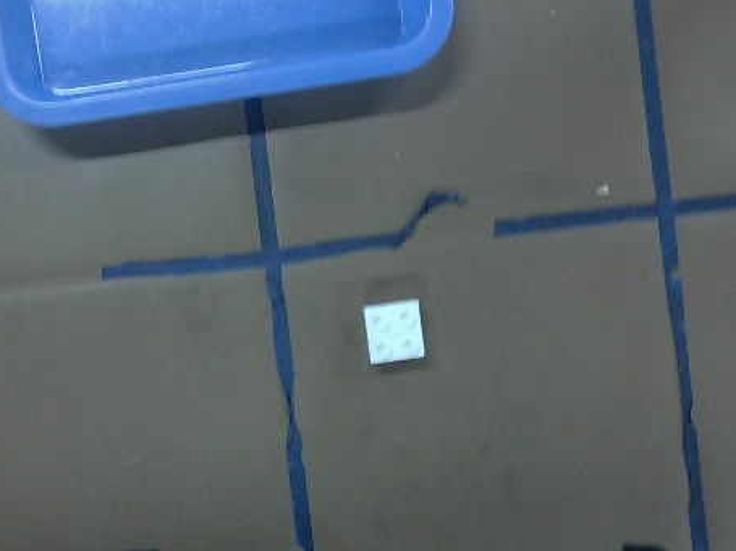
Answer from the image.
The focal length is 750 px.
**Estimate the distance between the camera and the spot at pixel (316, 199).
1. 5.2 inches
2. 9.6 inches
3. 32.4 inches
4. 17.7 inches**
4

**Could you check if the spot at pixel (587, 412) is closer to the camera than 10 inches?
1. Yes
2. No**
2

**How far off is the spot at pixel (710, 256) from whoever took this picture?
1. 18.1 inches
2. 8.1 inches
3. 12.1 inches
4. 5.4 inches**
1

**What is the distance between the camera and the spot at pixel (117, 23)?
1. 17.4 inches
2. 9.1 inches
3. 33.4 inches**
1

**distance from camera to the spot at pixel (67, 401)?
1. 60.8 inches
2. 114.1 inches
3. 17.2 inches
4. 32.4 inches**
3

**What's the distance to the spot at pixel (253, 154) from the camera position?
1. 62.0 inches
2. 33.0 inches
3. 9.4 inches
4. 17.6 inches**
4

